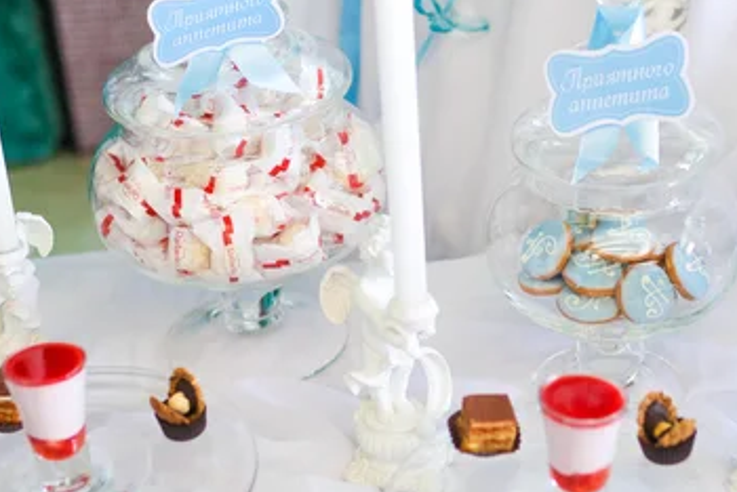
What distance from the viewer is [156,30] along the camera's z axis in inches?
40.8

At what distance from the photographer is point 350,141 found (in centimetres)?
117

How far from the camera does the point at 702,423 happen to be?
105cm

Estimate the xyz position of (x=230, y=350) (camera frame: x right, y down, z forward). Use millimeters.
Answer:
(-138, 104, 1231)

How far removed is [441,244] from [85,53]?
4.32 ft

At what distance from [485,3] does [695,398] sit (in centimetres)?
59

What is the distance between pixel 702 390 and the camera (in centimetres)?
113

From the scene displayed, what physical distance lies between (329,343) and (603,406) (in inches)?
20.0

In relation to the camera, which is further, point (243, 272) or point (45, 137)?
point (45, 137)

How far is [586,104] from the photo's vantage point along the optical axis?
3.03ft

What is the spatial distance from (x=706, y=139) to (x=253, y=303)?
48cm

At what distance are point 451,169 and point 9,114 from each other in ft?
4.79

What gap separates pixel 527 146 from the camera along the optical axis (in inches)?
41.2

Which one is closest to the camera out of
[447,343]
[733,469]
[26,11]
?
[733,469]

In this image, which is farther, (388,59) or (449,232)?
(449,232)

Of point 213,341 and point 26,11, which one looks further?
point 26,11

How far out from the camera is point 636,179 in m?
1.01

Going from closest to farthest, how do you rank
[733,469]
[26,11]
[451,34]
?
[733,469] → [451,34] → [26,11]

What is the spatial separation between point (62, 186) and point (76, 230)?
23 centimetres

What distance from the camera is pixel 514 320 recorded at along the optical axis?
125 cm

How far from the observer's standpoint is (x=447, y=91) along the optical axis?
1580 millimetres

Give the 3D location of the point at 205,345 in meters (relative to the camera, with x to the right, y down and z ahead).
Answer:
(-0.16, 0.10, 1.24)

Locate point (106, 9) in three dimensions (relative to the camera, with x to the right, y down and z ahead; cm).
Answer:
(-56, -51, 267)
